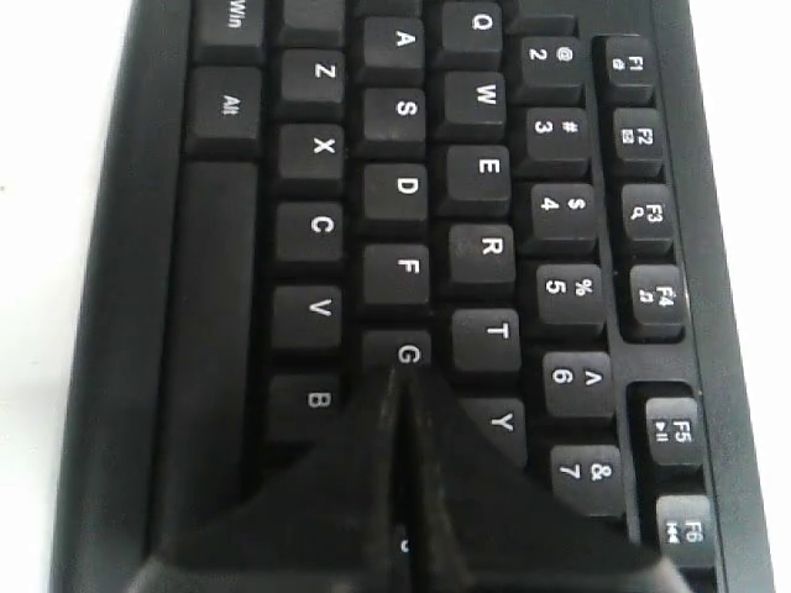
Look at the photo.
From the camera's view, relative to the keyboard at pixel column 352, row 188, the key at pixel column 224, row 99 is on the left.
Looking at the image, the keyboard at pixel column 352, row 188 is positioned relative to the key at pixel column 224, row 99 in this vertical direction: down.
